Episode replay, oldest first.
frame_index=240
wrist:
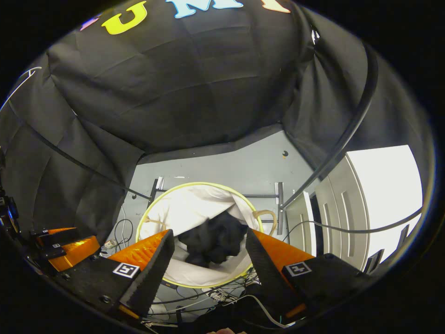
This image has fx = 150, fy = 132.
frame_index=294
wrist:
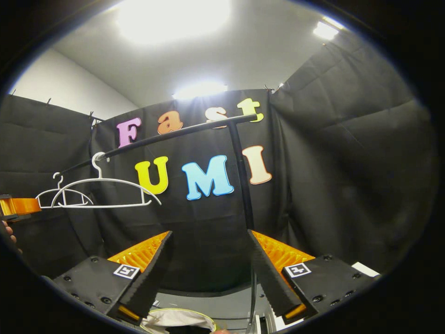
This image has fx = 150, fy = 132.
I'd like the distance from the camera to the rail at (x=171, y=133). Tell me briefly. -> Approximately 12.5 inches.
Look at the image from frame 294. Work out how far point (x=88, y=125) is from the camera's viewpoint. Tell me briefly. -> Estimated at 38.3 inches.
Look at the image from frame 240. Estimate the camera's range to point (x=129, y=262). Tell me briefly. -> Point (x=129, y=262) sits about 2.7 inches away.
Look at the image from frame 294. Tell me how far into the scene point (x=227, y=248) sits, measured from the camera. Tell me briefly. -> Roughly 34.9 inches from the viewpoint.
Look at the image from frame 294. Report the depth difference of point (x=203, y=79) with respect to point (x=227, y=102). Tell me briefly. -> About 47.7 inches further away.
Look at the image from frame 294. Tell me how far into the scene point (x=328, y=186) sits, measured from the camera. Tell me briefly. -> 26.1 inches or so.
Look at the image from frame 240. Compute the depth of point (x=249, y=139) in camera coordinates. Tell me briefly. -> The camera is 39.8 inches from point (x=249, y=139).
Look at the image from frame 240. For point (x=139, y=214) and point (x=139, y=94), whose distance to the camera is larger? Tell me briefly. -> Point (x=139, y=214), I'd say.
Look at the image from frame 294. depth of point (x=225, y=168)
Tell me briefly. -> I'd say 40.0 inches.
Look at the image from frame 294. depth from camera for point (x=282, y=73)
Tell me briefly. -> Around 90.8 inches.
